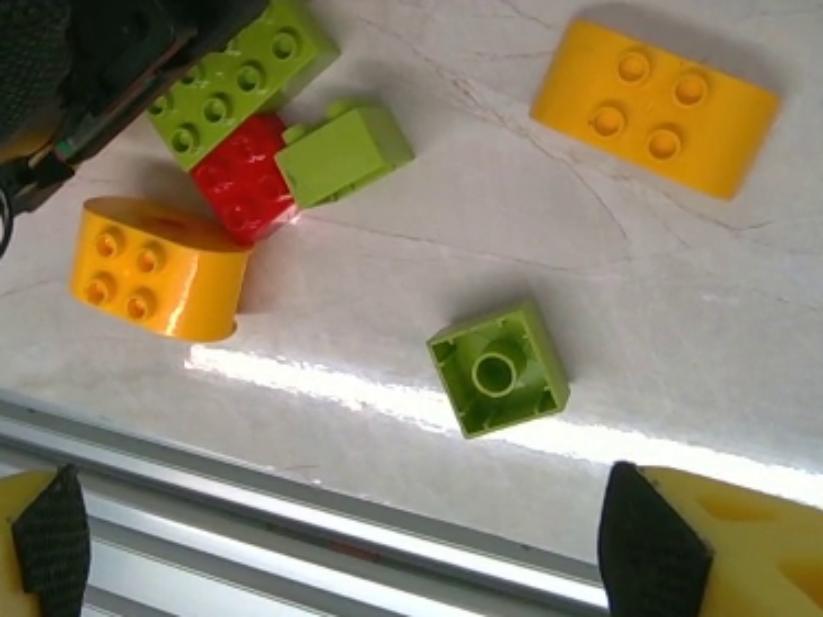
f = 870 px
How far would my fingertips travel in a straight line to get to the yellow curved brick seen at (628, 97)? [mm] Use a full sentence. The distance from the fingertips to the yellow curved brick seen at (628, 97) is 177 mm.
